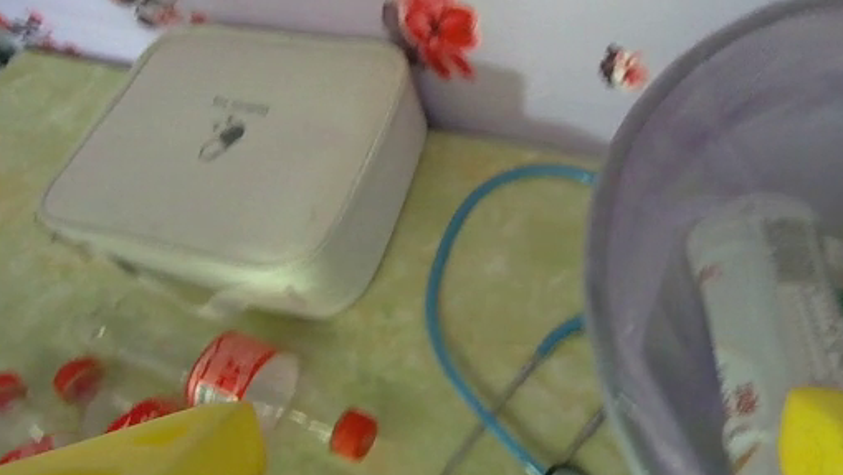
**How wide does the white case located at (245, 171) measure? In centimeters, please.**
26.3

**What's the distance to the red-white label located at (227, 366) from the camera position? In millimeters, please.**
430

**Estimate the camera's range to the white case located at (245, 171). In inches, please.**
19.2

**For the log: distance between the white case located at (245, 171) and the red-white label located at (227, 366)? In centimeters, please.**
14.4

